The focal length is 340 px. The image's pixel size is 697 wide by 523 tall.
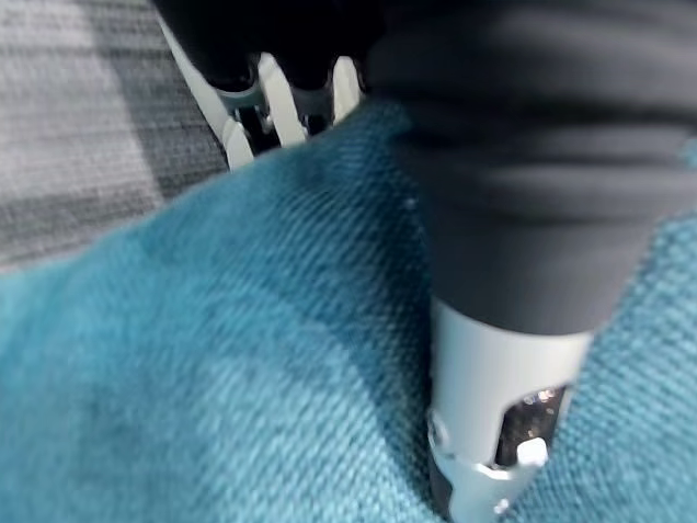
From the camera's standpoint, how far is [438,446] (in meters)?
0.070

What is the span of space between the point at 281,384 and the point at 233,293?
2.3 centimetres

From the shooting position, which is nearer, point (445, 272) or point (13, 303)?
point (445, 272)

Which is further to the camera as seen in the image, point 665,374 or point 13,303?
point 13,303

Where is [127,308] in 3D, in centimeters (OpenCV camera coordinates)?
(-5.4, 1.2, 8.6)

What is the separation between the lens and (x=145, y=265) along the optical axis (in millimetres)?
89

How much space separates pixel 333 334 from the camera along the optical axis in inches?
2.93

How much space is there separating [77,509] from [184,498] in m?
0.026

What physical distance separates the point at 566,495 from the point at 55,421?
11.6 centimetres

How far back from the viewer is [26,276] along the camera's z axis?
101 millimetres

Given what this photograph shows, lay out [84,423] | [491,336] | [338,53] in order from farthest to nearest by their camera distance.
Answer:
[338,53], [84,423], [491,336]

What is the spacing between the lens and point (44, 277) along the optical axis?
0.320 feet

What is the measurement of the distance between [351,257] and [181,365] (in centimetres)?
4.5

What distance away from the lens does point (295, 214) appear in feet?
0.264

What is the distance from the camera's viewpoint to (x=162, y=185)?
35.6cm

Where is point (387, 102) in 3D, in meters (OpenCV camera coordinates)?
(0.009, -0.037, 0.083)

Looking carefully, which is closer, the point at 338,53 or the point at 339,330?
the point at 339,330

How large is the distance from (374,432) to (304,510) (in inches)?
0.80

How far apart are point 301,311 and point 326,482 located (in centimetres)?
3.6

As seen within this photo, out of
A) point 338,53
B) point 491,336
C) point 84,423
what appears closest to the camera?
point 491,336

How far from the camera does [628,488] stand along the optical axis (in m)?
0.065

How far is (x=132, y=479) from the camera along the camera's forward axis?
71mm

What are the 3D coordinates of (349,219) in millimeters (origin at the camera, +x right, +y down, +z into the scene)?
(0, -10, 79)
